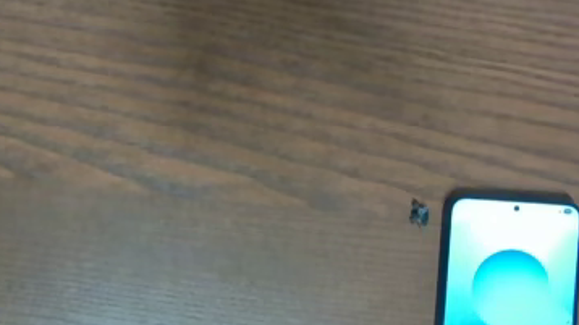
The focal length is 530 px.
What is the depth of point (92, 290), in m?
0.287
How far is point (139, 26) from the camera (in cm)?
28.7
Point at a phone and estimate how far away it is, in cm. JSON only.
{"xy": [511, 232], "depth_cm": 28.3}
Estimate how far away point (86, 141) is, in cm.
28.6
